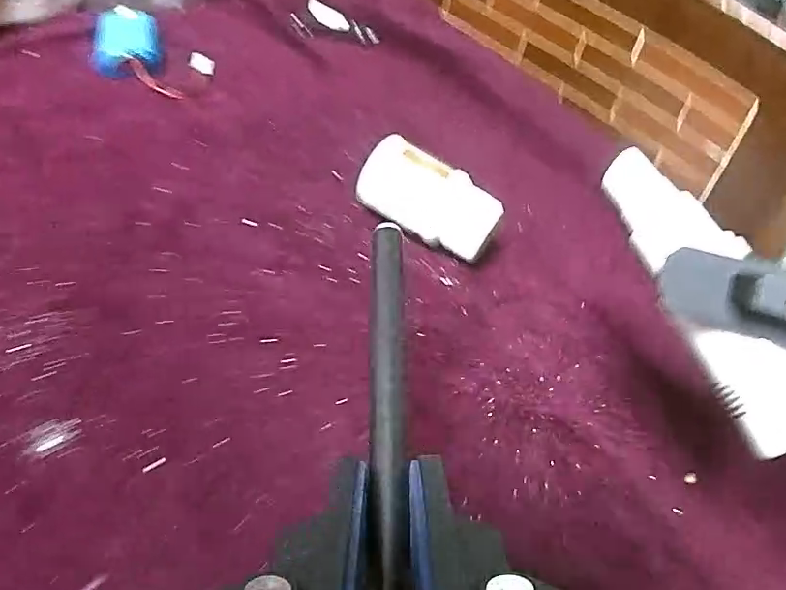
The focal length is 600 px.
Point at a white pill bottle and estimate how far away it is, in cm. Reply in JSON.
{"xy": [430, 204], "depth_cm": 23.9}
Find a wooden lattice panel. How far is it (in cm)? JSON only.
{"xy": [560, 25], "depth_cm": 87.3}
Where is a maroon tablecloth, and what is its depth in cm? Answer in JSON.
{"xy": [76, 364], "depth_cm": 18.3}
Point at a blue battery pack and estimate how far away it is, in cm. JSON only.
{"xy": [130, 45], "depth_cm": 30.7}
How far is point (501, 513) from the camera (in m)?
0.18
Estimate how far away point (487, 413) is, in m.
0.21
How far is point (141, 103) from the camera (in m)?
0.29
